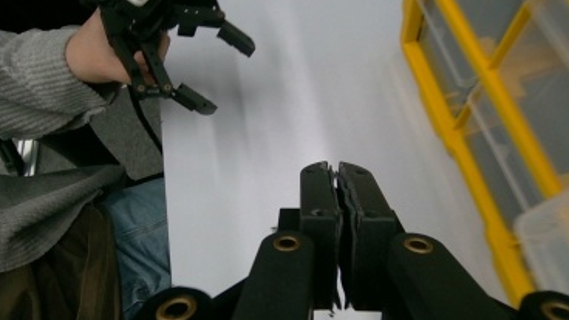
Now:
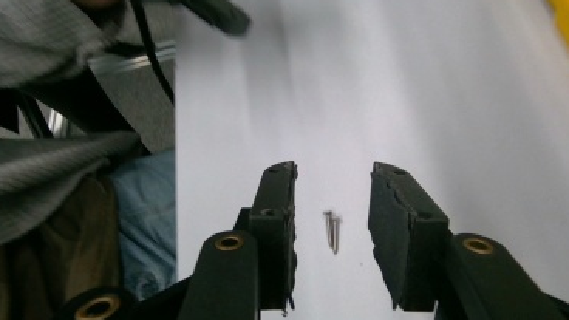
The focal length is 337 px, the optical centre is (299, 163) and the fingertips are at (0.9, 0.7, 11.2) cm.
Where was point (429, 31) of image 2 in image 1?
[342, 98]
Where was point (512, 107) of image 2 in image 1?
[392, 154]
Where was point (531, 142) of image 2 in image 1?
[402, 179]
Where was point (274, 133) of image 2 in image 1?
[236, 175]
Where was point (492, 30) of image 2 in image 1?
[382, 97]
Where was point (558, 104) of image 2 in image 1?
[419, 151]
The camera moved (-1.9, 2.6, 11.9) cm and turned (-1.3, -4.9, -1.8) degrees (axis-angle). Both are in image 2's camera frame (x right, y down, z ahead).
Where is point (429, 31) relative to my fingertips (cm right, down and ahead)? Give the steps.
Same point in image 1: (342, 98)
Lens distortion: small
With the camera's turn undone = (342, 98) rotated by (1.3, 4.9, 1.8) degrees = (374, 91)
Parallax in y = 91 - 31 = 60 px
Pixels from centre = 91 - 163 = -72 px
Depth = (focal length * move down - pixels from centre * move ahead) / parallax = (337 * 2.6 - (-72) * 11.9) / 60 = (876.2 - (-856.8)) / 60 = 1733 / 60 = 28.9 cm
Right of the camera = (x - centre x) * depth / focal length = (429 - 299) * 28.9 / 337 = 11.1 cm
Down from the camera = (y - centre y) * depth / focal length = (31 - 163) * 28.9 / 337 = -11.3 cm
From the fingertips = (right, down, depth) - fingertips = (11.1, -11.3, 28.9) - (0.9, 0.7, 11.2) = (10.2, -12.0, 17.7) cm
Between the fingers? no
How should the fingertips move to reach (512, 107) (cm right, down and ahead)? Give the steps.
Same point in image 1: (392, 154)
Lens distortion: small
With the camera's turn undone = (392, 154) rotated by (1.3, 4.9, 1.8) degrees = (424, 149)
Parallax in x = 424 - 512 = -88 px
Pixels from centre = 424 - 299 = 125 px
Depth = (focal length * move right - pixels from centre * move ahead) / parallax = (337 * (-1.9) - 125 * 11.9) / (-88) = (-640.3 - 1487.5) / (-88) = -2127.8 / (-88) = 24.2 cm
Right of the camera = (x - centre x) * depth / focal length = (512 - 299) * 24.2 / 337 = 15.3 cm
Down from the camera = (y - centre y) * depth / focal length = (107 - 163) * 24.2 / 337 = -4.0 cm
From the fingertips = (right, down, depth) - fingertips = (15.3, -4.0, 24.2) - (0.9, 0.7, 11.2) = (14.4, -4.7, 13.0) cm
Between the fingers? no
